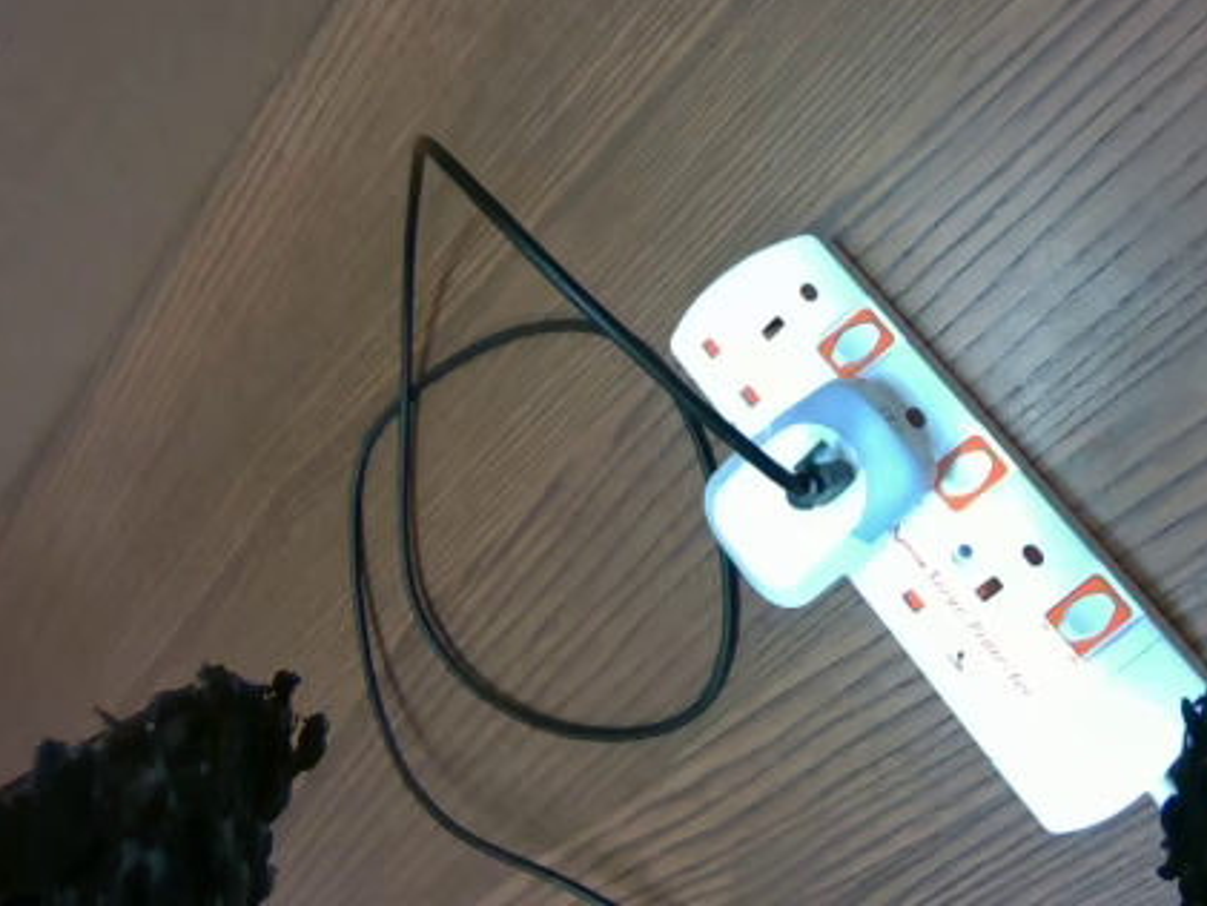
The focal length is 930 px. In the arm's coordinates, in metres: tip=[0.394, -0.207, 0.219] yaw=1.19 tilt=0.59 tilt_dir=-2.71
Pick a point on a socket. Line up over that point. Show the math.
Socket: at (981, 592)
Where the gripper would land: (1053, 471)
Gap right in the image ≈ -0.017 m
Gap up in the image ≈ -0.036 m
Image right, in the arm's axes = (cos(yaw), sin(yaw)) = (cos(1.19), sin(1.19)) = (0.372, 0.928)
Image up, in the arm's axes = (-sin(yaw), cos(yaw)) = (-0.928, 0.372)
Move = gap right × image right + gap up × image up = -0.017 × (0.372, 0.928) + (-0.036) × (-0.928, 0.372) = (0.027, -0.029) m
Target = tip + move = (0.394, -0.207) + (0.027, -0.029) = (0.421, -0.236) m
Distance to move = √(0.027² + (-0.029)²) = 0.040 m
Lined up before the move (within 0.02 m)? 0.040 ≥ 0.02, so no
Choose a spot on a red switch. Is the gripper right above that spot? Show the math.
Red switch: at (967, 477)
Where the gripper would land: (1053, 471)
Gap right in the image ≈ -0.022 m
Gap up in the image ≈ 0.000 m
Image right, in the arm's axes = (cos(yaw), sin(yaw)) = (cos(1.19), sin(1.19)) = (0.372, 0.928)
Image up, in the arm's axes = (-sin(yaw), cos(yaw)) = (-0.928, 0.372)
Move = gap right × image right + gap up × image up = -0.022 × (0.372, 0.928) + 0.000 × (-0.928, 0.372) = (-0.008, -0.020) m
Target = tip + move = (0.394, -0.207) + (-0.008, -0.020) = (0.386, -0.227) m
Distance to move = √((-0.008)² + (-0.020)²) = 0.022 m
Lined up (within 0.02 m)? 0.022 ≥ 0.02, so no
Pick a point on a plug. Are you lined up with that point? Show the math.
Plug: at (795, 500)
Where the gripper would land: (1053, 471)
Gap right in the image ≈ -0.057 m
Gap up in the image ≈ -0.002 m
Image right, in the arm's axes = (cos(yaw), sin(yaw)) = (cos(1.19), sin(1.19)) = (0.372, 0.928)
Image up, in the arm's axes = (-sin(yaw), cos(yaw)) = (-0.928, 0.372)
Move = gap right × image right + gap up × image up = -0.057 × (0.372, 0.928) + (-0.002) × (-0.928, 0.372) = (-0.019, -0.054) m
Target = tip + move = (0.394, -0.207) + (-0.019, -0.054) = (0.375, -0.261) m
Distance to move = √((-0.019)² + (-0.054)²) = 0.057 m
Lined up (within 0.02 m)? 0.057 ≥ 0.02, so no
